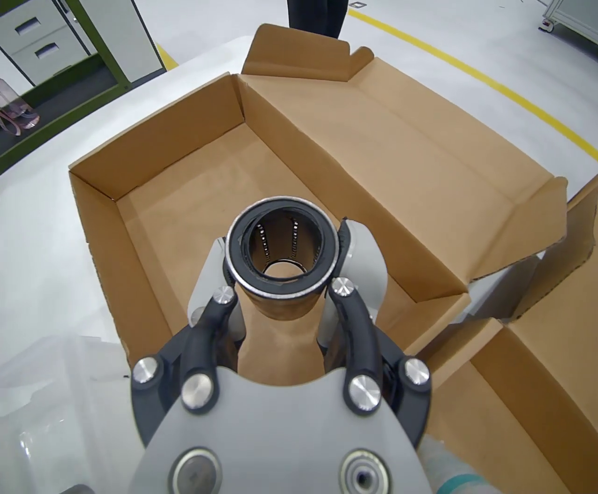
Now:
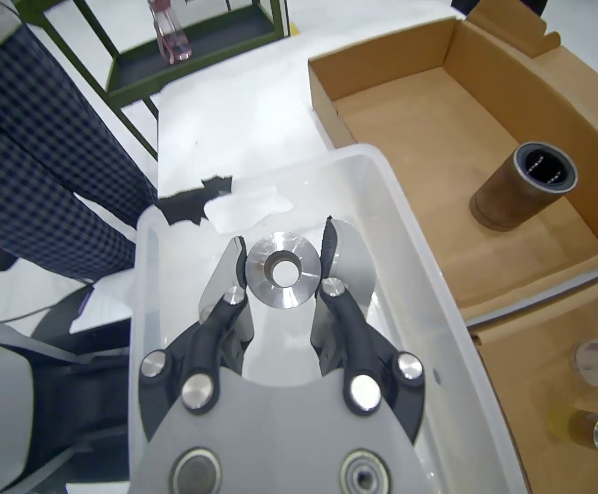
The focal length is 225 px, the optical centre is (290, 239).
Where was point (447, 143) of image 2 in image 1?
hidden
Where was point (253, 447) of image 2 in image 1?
on the gripper
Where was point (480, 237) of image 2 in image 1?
[285, 335]
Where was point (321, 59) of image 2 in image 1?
[82, 163]
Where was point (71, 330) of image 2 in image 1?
out of view
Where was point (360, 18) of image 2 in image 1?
[170, 71]
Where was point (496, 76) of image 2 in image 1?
[281, 134]
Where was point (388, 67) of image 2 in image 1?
[179, 141]
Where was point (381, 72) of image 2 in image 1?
[174, 147]
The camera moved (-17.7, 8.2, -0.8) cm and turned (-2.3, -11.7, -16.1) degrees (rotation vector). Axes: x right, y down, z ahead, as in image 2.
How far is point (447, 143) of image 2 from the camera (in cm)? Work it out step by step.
Same point in image 1: hidden, so can't triangulate
Depth by eye ≈ 25.7 cm
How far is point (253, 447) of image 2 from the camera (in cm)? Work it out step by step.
Same point in image 1: it moves with the camera, so can't triangulate
Depth by eye ≈ 4.8 cm
